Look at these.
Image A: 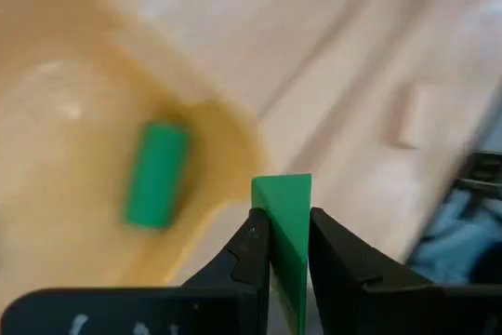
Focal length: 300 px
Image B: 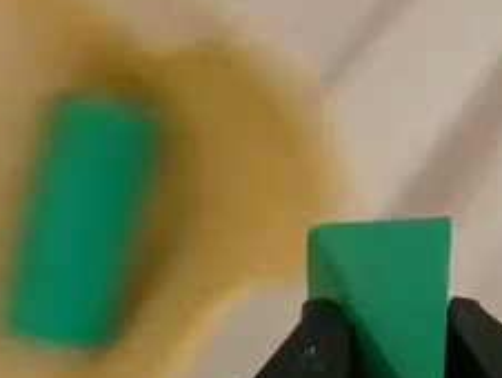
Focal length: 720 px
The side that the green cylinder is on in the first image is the left.
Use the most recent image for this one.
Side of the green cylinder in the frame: left.
